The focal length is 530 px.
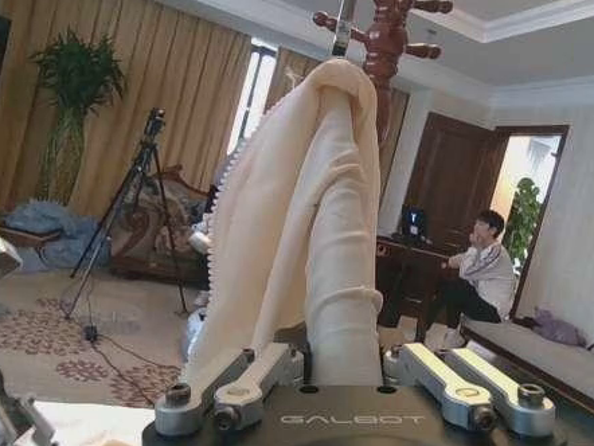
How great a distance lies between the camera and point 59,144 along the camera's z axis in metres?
4.207

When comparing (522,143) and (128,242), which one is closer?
(128,242)

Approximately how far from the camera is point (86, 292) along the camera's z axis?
3166 mm

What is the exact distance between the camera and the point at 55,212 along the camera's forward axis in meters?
3.660

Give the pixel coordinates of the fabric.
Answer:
[303, 229]

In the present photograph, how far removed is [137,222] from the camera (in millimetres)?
3642

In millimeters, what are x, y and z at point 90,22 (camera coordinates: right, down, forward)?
(-1654, -1615, 4214)

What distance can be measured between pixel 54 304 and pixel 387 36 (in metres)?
2.497

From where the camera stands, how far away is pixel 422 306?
3.890 m

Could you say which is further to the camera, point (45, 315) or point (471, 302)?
point (471, 302)

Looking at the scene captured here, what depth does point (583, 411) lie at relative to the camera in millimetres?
3439

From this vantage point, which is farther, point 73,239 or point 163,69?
point 163,69

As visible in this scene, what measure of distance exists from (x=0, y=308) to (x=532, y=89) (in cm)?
454.7

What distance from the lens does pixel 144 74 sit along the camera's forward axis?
4.404 meters

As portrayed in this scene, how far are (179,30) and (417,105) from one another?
2289mm

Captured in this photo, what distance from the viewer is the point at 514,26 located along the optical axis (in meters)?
3.660

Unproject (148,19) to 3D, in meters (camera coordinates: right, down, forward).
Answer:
(-1.233, -1.695, 4.361)

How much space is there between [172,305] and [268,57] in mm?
2551
